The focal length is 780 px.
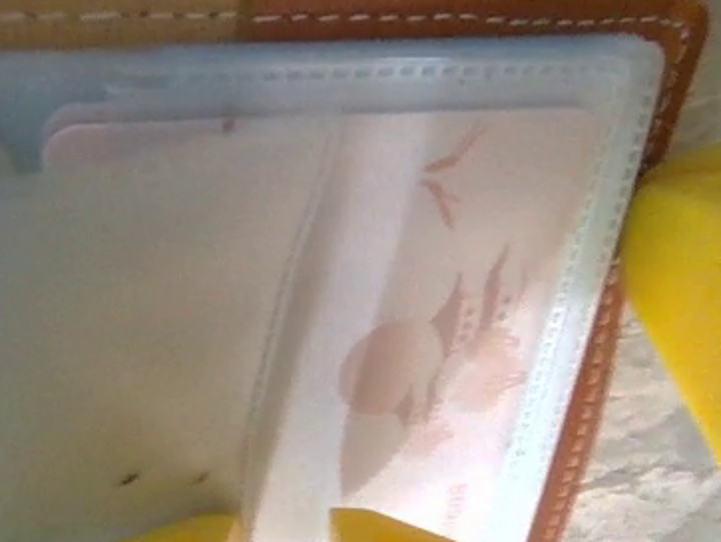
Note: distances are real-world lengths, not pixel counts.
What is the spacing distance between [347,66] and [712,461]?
11.9cm

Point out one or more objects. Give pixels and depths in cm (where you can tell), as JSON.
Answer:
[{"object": "credit card", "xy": [459, 337], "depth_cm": 9.5}, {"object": "clear sleeve", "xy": [60, 377]}, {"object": "card holder", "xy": [220, 8], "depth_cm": 6.7}]

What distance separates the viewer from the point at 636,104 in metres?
0.09

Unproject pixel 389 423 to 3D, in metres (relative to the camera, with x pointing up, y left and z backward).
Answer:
(-0.018, -0.003, -0.095)

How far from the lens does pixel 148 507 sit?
0.272 feet

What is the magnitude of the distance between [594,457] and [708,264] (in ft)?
0.19

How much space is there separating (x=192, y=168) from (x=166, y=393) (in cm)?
2.4

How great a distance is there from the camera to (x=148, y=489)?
0.08 meters

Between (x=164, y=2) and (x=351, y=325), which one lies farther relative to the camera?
(x=351, y=325)

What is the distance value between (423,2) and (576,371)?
2.22 inches

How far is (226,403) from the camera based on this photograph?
0.08 metres

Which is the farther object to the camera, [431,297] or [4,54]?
[431,297]

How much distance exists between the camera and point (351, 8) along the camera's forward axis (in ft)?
0.24

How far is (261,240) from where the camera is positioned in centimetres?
7.6

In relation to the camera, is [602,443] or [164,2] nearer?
[164,2]

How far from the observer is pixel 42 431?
73mm

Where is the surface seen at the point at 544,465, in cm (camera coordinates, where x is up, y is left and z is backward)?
(-2.8, -2.6, -11.7)

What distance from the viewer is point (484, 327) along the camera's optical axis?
0.10 metres
